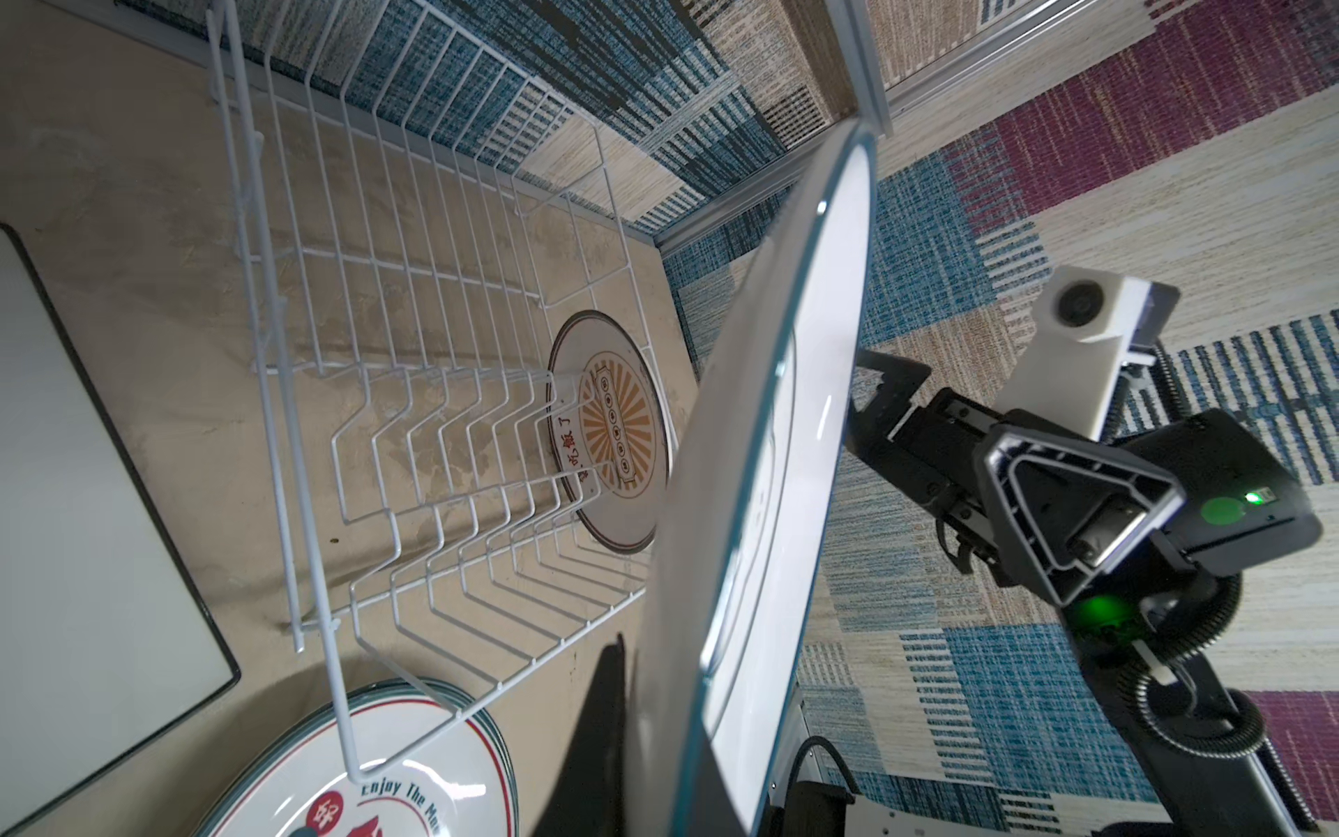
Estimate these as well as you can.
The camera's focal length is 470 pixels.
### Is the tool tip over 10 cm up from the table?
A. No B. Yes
B

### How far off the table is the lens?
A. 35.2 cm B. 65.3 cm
A

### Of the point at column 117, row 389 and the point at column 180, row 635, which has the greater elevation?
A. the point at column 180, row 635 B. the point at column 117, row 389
A

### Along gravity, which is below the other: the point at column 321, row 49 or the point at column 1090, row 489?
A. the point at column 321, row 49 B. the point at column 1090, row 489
A

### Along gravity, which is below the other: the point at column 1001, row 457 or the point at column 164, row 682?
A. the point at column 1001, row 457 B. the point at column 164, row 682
B

